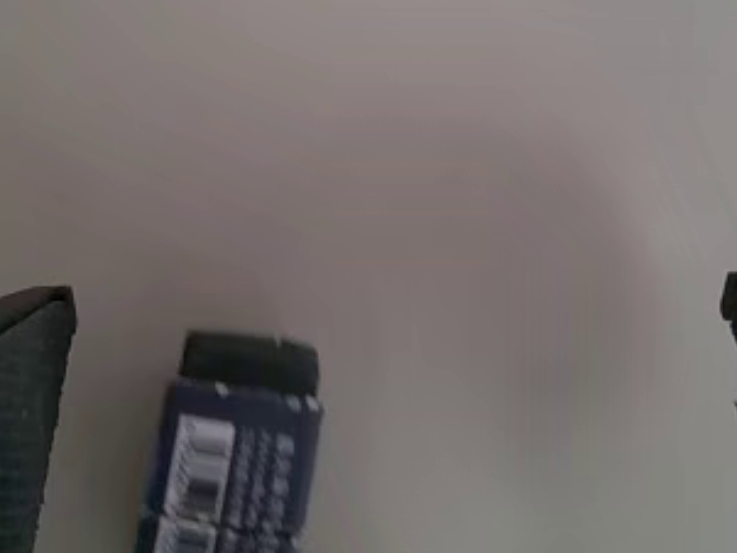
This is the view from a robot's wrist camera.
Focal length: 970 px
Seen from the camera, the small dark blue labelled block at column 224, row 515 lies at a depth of 93 mm.
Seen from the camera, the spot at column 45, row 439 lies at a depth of 91 mm.
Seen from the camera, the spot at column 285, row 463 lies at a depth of 94 mm.
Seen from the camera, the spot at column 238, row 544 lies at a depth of 93 mm.
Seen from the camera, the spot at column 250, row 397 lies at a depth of 94 mm.
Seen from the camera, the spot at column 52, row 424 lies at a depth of 92 mm.
